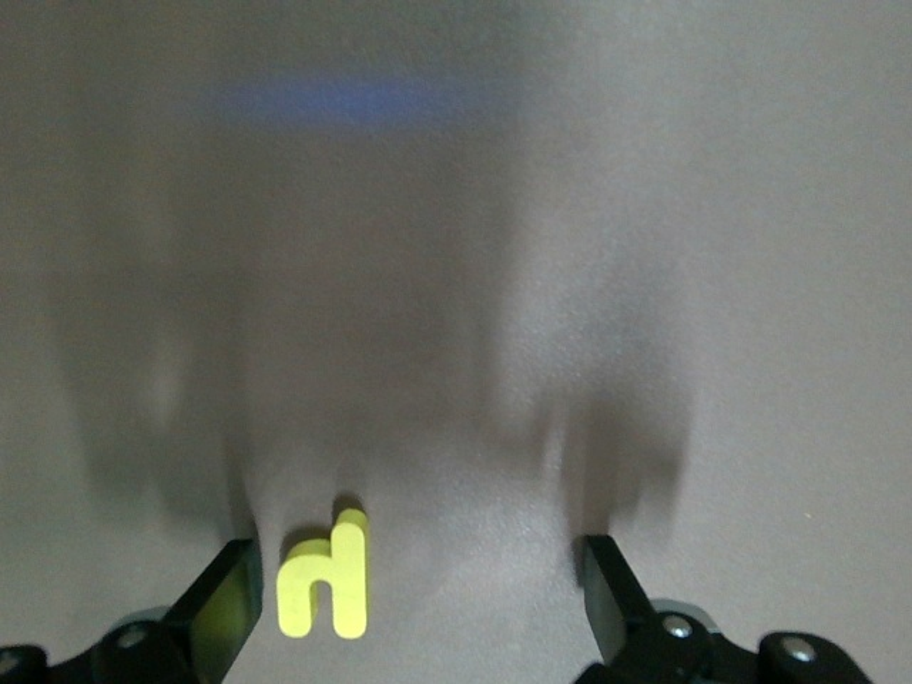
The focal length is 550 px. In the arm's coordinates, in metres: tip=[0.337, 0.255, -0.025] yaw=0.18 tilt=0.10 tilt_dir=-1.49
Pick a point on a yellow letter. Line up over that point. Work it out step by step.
Yellow letter: pixel (337, 562)
Spot straight below the gripper: (422, 544)
Error right in the picture: about -0.019 m
Error up in the picture: about 0.011 m (measured in the arm's xy plane; from this camera angle, the point appears below the landing spot)
Picture right, in the arm's axes = (cos(yaw), sin(yaw)) = (cos(0.18), sin(0.18)) = (0.984, 0.179)
Picture up, in the arm's axes = (-sin(yaw), cos(yaw)) = (-0.179, 0.984)
Move = error right * picture right + error up * picture up = -0.019 * (0.984, 0.179) + 0.011 * (-0.179, 0.984) = (-0.021, 0.007) m
Goal = tip + move = (0.337, 0.255) + (-0.021, 0.007) = (0.316, 0.262) m
Length of the move = sqrt((-0.021)^2 + 0.007^2) = 0.022 m
Lined up already (within 0.02 m)? 0.022 >= 0.02, so no
